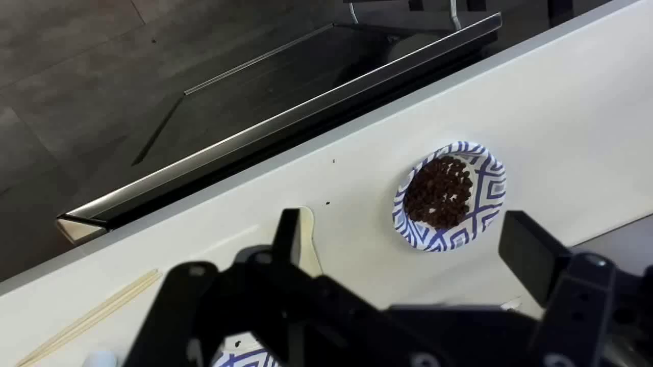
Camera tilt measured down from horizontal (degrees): 62
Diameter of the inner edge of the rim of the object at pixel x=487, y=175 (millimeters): 133
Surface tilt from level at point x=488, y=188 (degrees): 63
